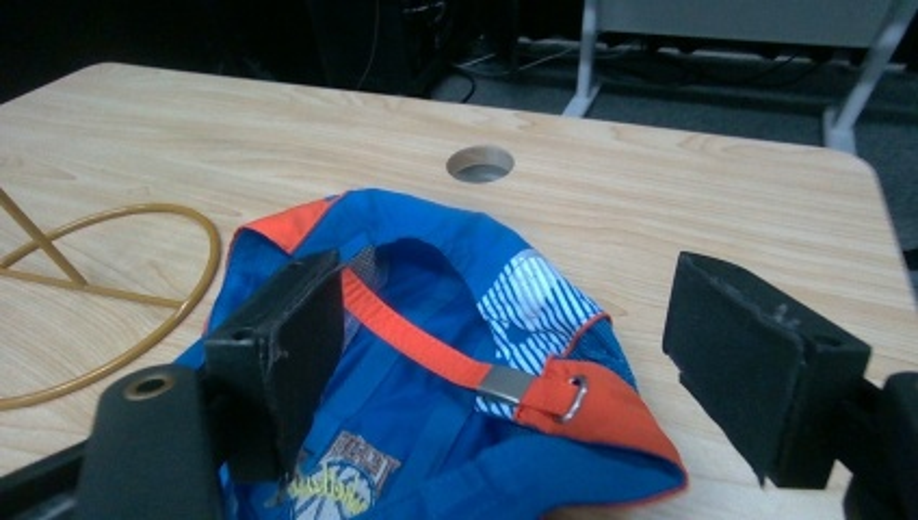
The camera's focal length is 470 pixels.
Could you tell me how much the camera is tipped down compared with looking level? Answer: Roughly 44 deg.
